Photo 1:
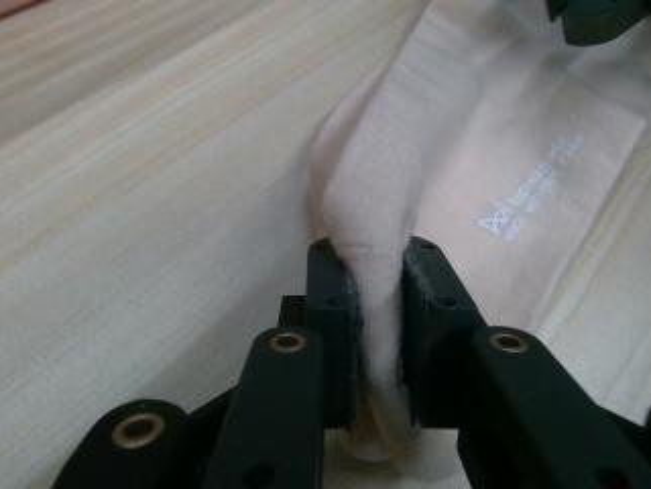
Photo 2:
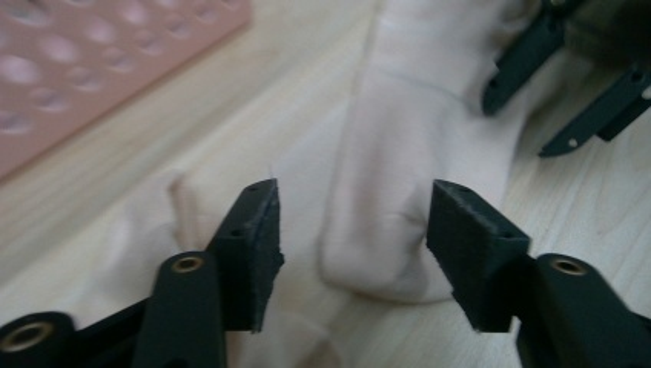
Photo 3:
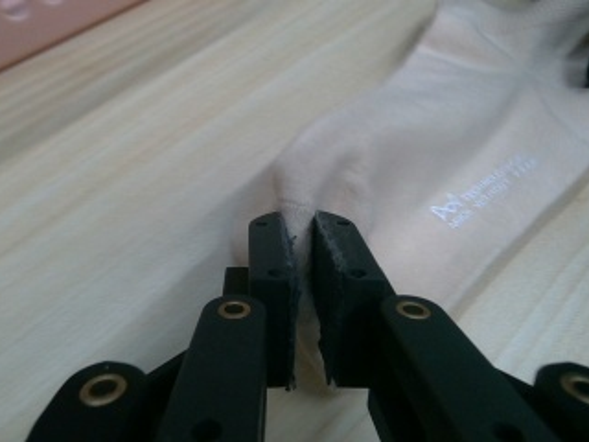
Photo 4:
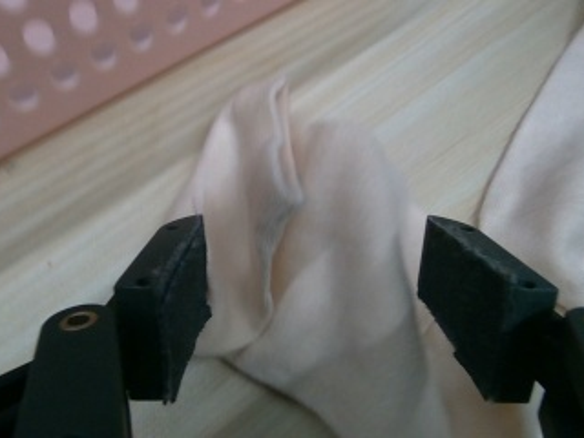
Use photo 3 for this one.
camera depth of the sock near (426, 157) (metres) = 0.139
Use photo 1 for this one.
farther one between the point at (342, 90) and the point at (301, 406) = point at (342, 90)
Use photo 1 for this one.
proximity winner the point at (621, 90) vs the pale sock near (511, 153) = pale sock near (511, 153)
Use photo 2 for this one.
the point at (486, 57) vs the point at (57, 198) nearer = point at (57, 198)
